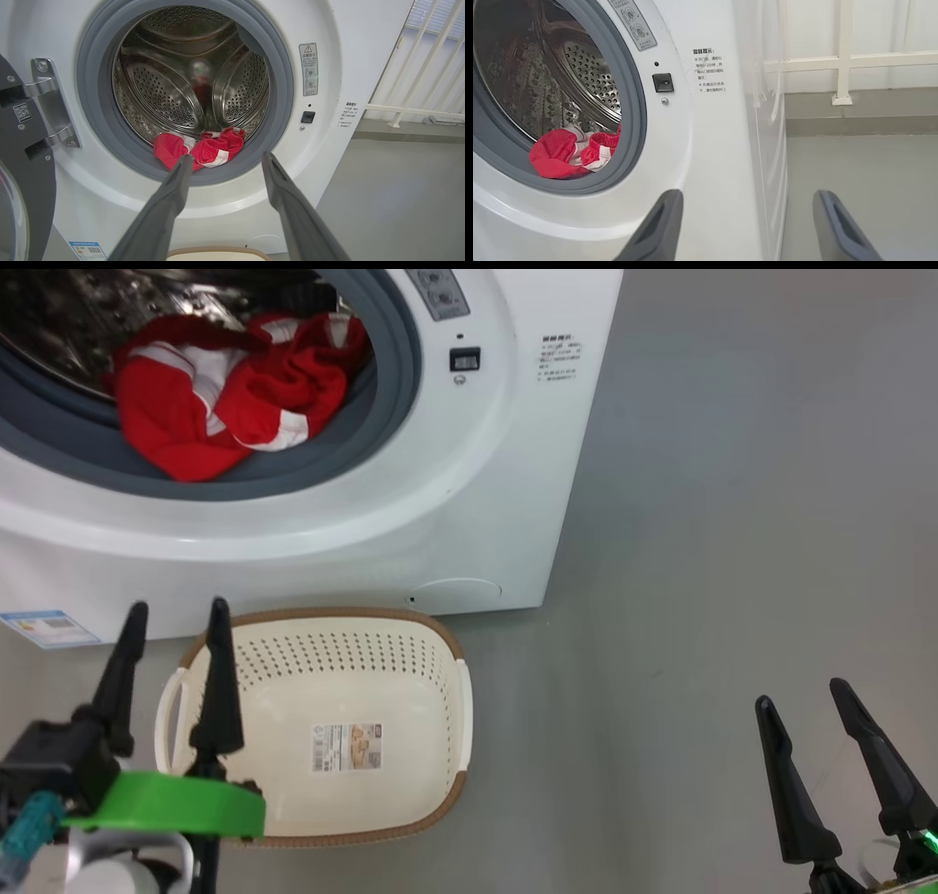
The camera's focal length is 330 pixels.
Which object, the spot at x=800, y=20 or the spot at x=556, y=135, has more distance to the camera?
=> the spot at x=800, y=20
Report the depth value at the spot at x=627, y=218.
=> about 485 mm
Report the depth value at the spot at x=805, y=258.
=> about 637 mm
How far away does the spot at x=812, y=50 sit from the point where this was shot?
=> about 1031 mm
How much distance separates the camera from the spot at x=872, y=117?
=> about 973 mm
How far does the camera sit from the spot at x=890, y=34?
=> about 967 mm
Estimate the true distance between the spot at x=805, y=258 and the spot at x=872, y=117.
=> about 549 mm
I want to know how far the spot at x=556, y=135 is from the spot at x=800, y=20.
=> about 777 mm
